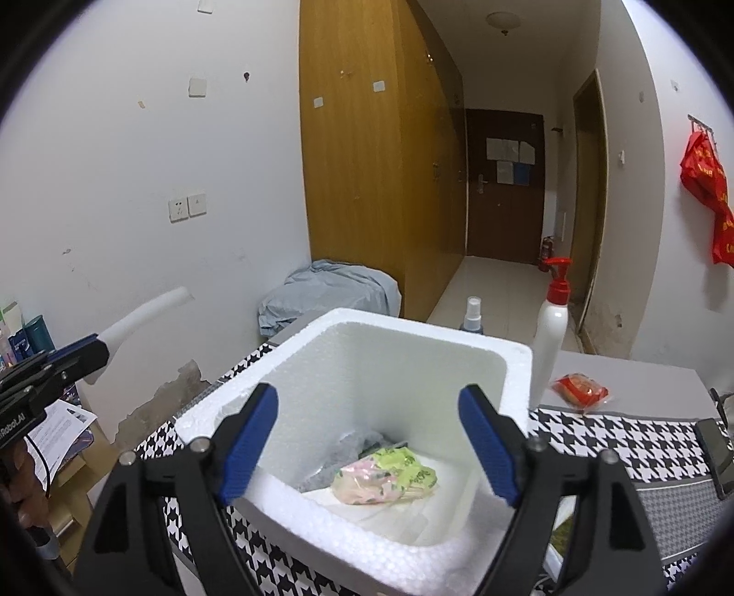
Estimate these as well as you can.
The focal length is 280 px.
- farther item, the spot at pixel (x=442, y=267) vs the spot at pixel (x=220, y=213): the spot at pixel (x=442, y=267)
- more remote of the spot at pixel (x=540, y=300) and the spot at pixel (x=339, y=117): the spot at pixel (x=540, y=300)
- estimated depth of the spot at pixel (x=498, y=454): 7 centimeters
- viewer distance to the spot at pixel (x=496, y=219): 330 centimeters
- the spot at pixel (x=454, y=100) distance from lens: 222 centimeters
